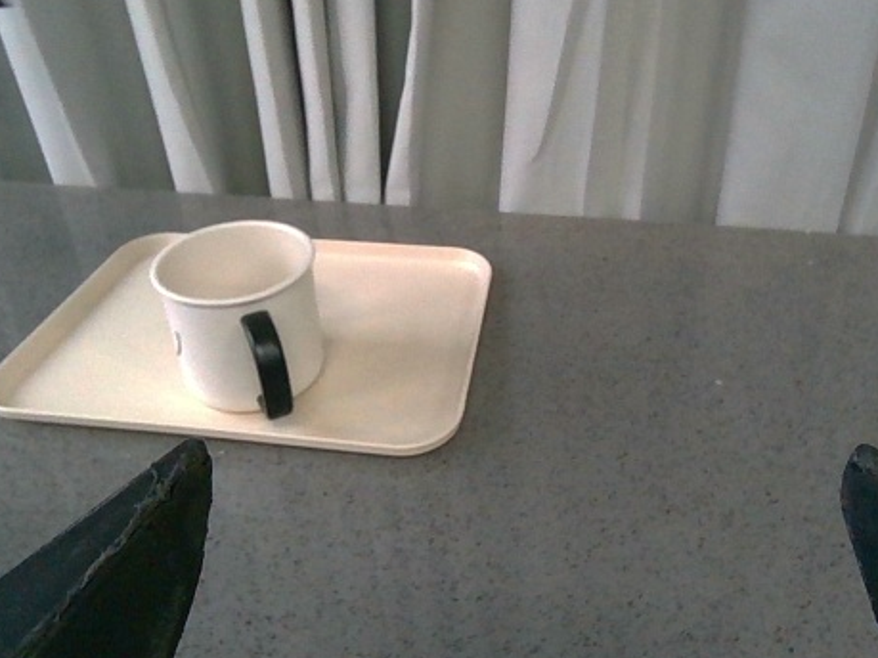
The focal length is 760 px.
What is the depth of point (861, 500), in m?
0.095
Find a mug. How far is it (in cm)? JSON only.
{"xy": [241, 366], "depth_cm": 43.9}
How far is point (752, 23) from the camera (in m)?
0.559
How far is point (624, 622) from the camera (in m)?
0.343
